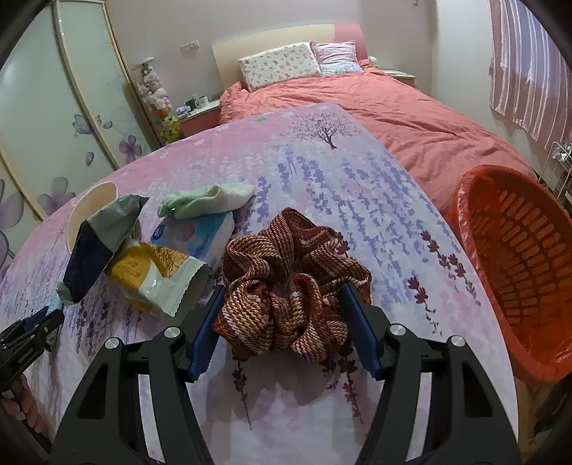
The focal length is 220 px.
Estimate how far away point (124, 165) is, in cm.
136.5
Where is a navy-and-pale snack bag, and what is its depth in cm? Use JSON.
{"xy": [102, 233], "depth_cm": 13.2}
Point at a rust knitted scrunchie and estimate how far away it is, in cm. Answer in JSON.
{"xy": [257, 320], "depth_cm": 9.2}
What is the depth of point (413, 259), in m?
0.136
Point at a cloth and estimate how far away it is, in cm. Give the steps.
Location: (219, 197)
Opposite edges: (203, 186), (208, 214)
Span in the image = √((208 - 203)² + (214 - 186)²) = 28 px
True span ≈ 2.0 cm
Depth = focal length × true span / span in the image = 220 × 2.0 / 28 = 15.7 cm
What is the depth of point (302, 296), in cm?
10.8
